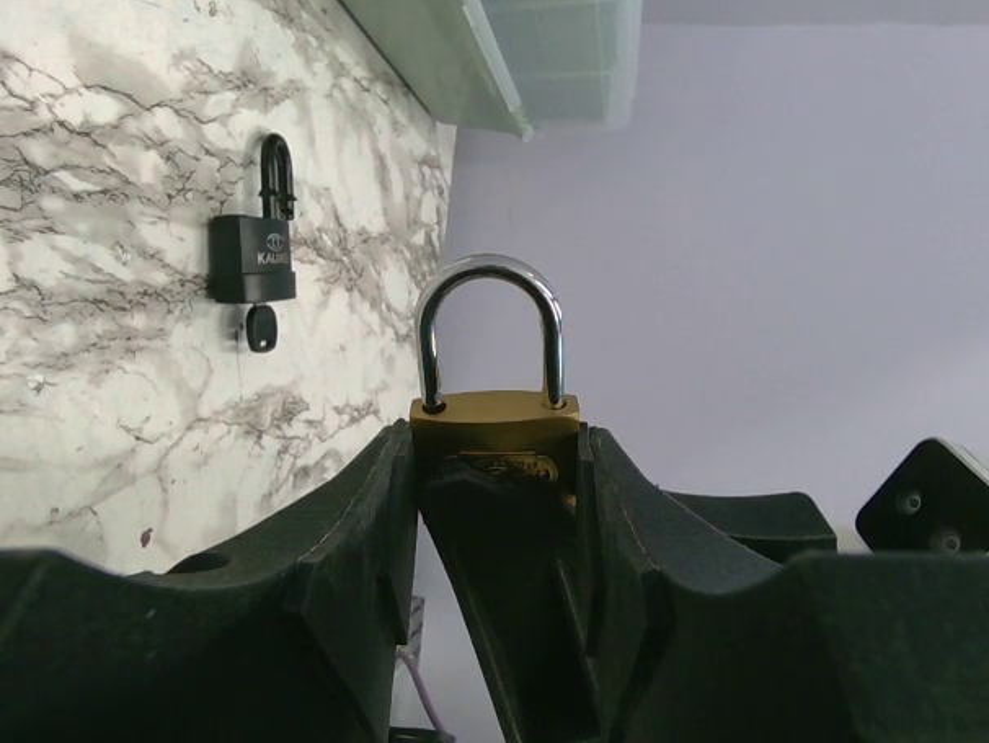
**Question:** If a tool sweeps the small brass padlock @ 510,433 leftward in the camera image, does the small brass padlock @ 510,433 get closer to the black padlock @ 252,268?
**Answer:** yes

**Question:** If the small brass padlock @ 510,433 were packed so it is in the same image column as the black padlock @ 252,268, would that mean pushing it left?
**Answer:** yes

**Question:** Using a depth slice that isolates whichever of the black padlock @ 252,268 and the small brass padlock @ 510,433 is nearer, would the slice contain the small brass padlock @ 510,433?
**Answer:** yes

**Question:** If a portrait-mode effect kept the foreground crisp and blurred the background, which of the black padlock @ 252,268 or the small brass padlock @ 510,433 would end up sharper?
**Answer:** the small brass padlock

